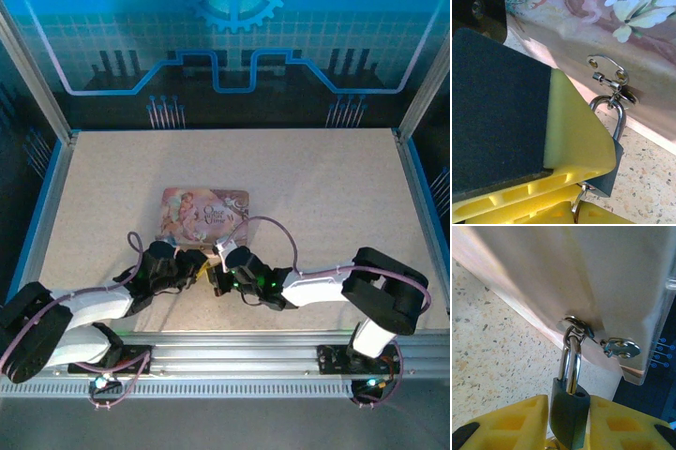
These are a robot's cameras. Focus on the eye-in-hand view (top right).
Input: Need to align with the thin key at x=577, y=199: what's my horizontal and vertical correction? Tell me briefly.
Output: Shift it 0.0 cm right and 0.7 cm up.
